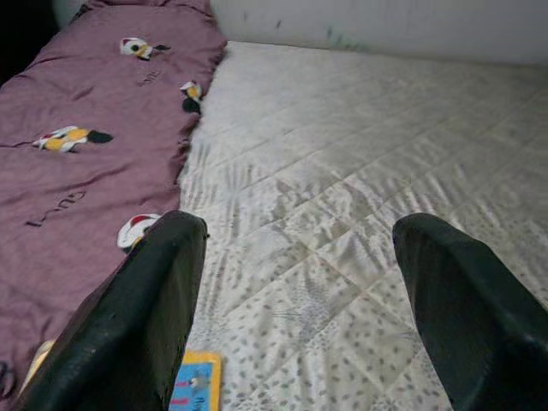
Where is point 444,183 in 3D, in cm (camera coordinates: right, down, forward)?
(34.9, -3.8, 71.1)

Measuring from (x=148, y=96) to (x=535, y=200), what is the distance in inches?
34.33

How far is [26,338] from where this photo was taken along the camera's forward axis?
0.362 metres

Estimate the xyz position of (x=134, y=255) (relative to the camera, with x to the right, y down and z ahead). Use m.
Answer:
(-0.028, 0.011, 0.071)

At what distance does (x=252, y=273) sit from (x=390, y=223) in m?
0.264

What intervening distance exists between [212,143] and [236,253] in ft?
1.024

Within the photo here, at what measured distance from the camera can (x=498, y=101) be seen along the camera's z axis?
3.474ft

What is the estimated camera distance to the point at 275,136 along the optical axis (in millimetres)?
797

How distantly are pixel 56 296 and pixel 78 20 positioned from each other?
3.273 feet

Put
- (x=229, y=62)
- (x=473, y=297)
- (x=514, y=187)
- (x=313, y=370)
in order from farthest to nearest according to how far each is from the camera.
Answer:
(x=229, y=62), (x=514, y=187), (x=313, y=370), (x=473, y=297)

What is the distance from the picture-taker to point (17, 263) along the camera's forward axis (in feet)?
1.516

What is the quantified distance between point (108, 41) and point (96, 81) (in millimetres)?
220

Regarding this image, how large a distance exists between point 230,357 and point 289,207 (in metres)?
0.281

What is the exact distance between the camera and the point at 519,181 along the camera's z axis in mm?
741

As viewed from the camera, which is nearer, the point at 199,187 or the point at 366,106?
the point at 199,187

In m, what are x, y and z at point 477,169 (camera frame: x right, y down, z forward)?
(0.447, -0.072, 0.764)

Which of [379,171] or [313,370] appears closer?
[313,370]

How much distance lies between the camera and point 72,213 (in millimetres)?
539

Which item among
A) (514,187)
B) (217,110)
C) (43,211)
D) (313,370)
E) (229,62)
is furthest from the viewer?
(229,62)

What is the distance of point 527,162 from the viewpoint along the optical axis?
2.642ft

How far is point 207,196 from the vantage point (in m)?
0.626

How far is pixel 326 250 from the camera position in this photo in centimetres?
55.0

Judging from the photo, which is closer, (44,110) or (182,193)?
(182,193)
